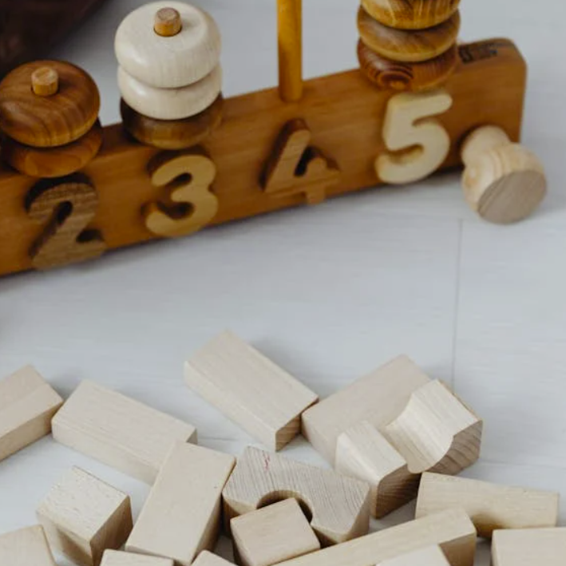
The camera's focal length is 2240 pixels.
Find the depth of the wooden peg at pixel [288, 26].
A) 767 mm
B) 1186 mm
B) 1186 mm
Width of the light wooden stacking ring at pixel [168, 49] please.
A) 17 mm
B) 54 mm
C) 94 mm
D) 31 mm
B) 54 mm
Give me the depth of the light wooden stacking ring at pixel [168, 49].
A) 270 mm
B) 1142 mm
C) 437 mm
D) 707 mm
B) 1142 mm
